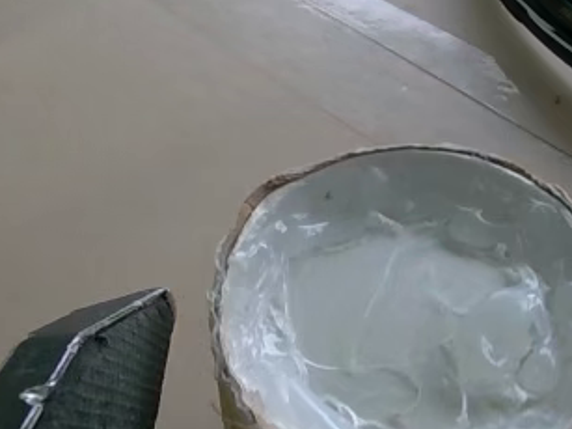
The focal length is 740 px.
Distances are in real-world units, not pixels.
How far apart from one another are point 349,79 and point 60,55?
104 mm

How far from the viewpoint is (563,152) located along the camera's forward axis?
0.719 ft

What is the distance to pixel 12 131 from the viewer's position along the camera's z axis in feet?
0.81

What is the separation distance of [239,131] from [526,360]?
165mm

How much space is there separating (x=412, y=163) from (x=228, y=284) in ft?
0.10

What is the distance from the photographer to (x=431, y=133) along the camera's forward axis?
22.9cm

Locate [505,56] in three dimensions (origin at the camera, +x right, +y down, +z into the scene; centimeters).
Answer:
(7.7, -5.5, 25.0)

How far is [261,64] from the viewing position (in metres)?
0.26

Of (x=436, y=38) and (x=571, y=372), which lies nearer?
(x=571, y=372)

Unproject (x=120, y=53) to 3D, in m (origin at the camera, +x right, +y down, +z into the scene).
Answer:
(-0.058, -0.057, 0.269)

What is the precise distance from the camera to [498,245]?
9.4 cm

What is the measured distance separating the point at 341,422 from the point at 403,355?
0.036 feet

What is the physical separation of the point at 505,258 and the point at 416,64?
0.17m

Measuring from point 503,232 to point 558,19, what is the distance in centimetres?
16.3

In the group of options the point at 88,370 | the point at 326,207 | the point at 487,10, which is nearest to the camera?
the point at 88,370

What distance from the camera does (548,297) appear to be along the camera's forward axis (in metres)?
0.09

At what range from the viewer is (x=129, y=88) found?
0.26m

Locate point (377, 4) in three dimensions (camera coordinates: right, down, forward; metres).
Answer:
(0.035, -0.079, 0.276)

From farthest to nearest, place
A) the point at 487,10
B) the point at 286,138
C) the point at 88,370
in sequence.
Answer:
the point at 487,10 > the point at 286,138 > the point at 88,370

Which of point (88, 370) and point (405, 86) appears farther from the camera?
point (405, 86)

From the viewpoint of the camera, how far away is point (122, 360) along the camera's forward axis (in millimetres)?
86

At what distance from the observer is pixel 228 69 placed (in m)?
0.26

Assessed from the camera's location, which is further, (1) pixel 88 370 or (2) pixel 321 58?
(2) pixel 321 58
